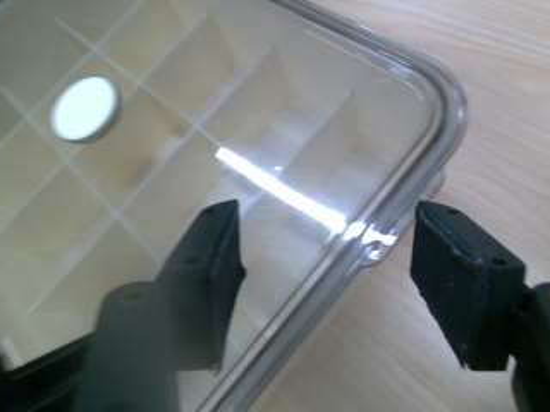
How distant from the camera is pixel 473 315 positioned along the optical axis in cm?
7.2

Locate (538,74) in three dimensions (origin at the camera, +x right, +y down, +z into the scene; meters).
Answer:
(0.154, -0.077, 0.208)

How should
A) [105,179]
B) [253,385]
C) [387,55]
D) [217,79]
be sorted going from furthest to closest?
[217,79]
[105,179]
[387,55]
[253,385]

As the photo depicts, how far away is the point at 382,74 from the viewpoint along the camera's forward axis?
15.6 cm

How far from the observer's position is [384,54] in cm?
14.8

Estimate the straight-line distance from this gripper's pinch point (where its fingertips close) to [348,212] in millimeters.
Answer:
102

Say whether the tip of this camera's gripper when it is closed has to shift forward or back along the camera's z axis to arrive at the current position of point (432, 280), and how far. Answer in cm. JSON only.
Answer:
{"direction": "back", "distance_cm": 2.4}

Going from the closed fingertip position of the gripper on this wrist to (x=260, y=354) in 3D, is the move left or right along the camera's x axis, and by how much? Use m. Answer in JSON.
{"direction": "left", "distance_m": 0.019}

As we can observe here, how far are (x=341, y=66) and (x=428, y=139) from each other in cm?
6.6

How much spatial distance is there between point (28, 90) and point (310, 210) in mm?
232

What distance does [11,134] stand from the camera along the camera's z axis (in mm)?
249

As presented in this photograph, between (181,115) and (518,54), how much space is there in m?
0.205

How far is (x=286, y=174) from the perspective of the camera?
7.32 inches

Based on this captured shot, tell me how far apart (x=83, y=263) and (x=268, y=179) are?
11.2cm

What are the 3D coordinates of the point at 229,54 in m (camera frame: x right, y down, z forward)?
(-0.031, -0.104, 0.255)

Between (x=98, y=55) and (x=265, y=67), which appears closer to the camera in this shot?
(x=265, y=67)

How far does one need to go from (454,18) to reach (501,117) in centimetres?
8.1

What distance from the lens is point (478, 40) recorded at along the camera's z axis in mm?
228

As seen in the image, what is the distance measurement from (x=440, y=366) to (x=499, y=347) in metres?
0.117

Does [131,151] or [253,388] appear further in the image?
[131,151]

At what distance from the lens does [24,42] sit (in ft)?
0.894

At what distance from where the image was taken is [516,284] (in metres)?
0.069

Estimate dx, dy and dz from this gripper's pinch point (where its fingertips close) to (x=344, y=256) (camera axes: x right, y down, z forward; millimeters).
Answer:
(8, 9, 12)

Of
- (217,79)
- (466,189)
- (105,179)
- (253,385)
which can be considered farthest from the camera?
(217,79)

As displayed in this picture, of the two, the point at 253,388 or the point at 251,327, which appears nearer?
the point at 253,388

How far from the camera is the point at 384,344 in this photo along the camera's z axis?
0.184 m

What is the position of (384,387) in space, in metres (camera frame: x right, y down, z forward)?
(0.053, 0.088, 0.178)
